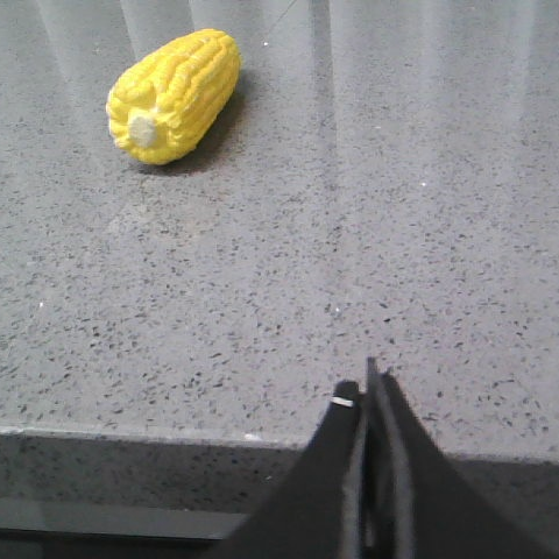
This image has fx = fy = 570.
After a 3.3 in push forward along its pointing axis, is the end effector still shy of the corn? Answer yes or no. Yes.
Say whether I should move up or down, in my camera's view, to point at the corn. Up.
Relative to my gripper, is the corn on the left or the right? Left.
